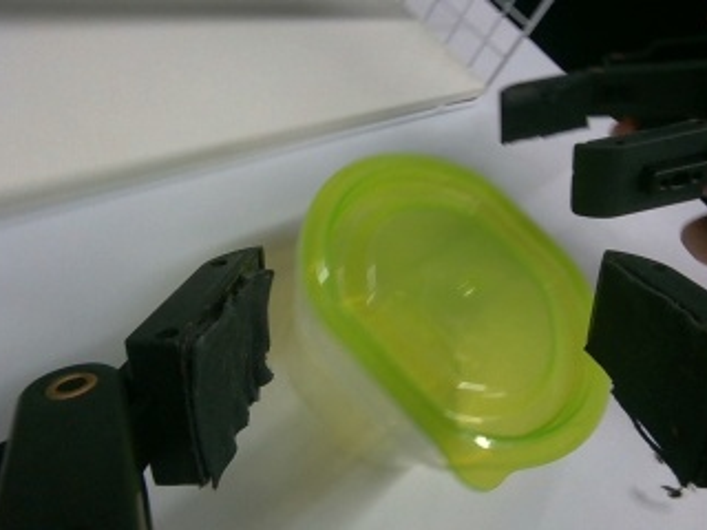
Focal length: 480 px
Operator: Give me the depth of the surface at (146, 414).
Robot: About 0.069 metres.
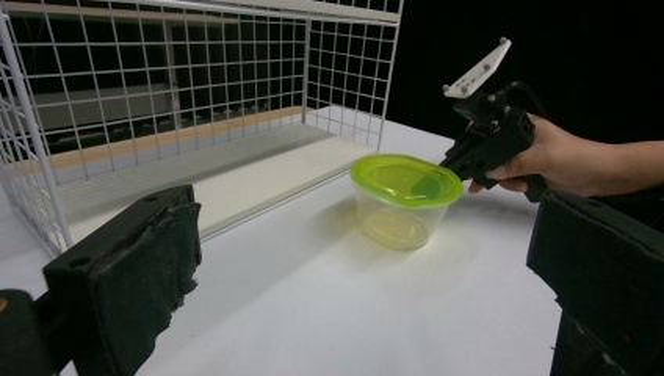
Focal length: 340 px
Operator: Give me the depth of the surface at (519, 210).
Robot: About 0.421 metres.
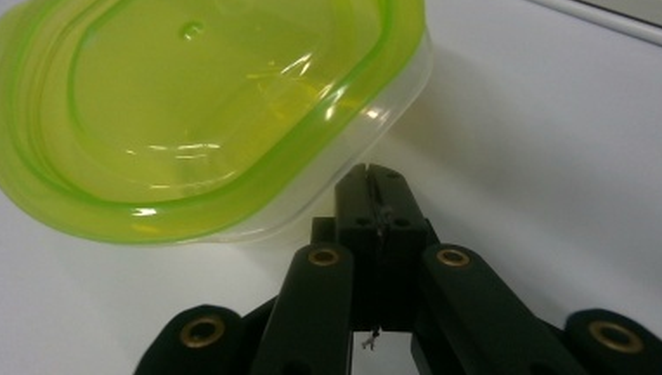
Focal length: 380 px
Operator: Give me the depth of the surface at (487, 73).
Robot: About 0.138 metres.
